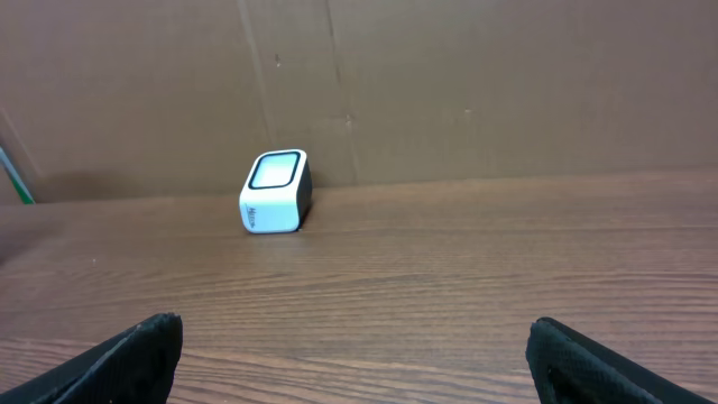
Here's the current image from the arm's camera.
Give me the range from the camera to the spot at pixel <322, 322>. In centimetres, please. Number only.

35.9

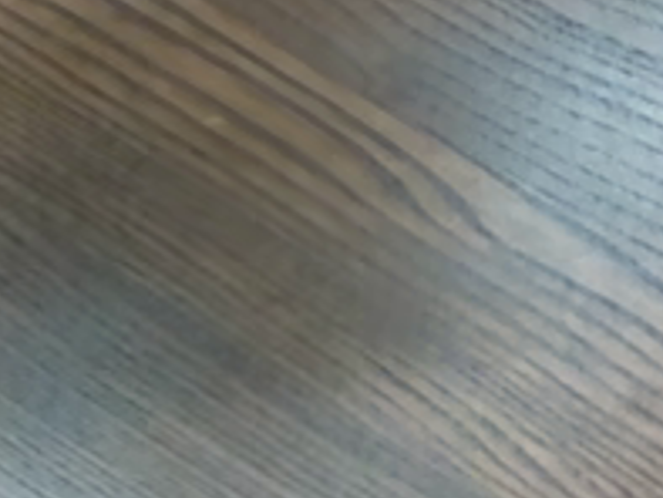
Give me the range from the camera to the spot at pixel <445, 418>. In centimetres, please. Number only.

29.0

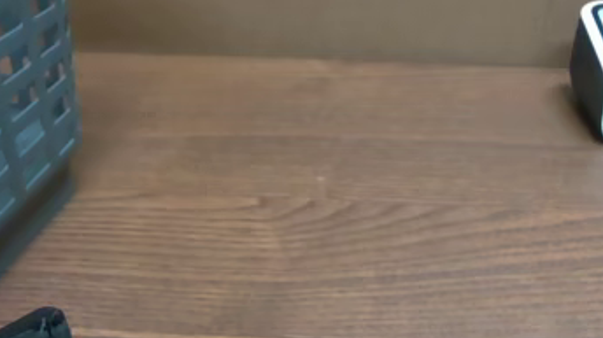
Give me the range from the camera to the spot at pixel <109, 333>. In centimetres, please. Number only.

32.1

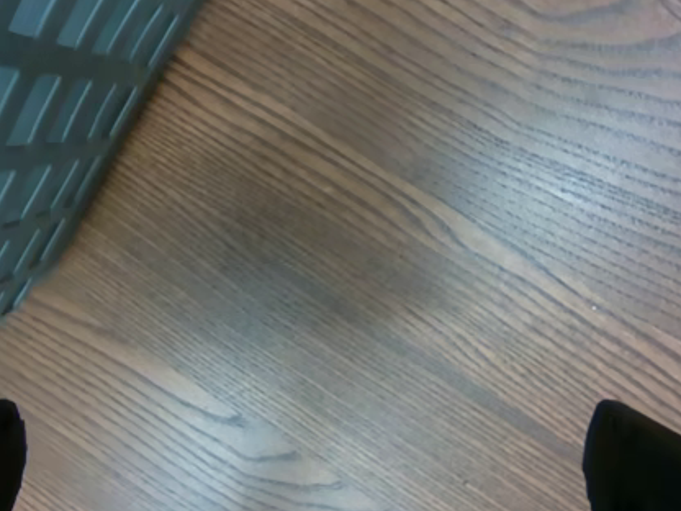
Give me the range from the camera to the spot at pixel <509, 171>. In centimetres, please. Number only.

26.9

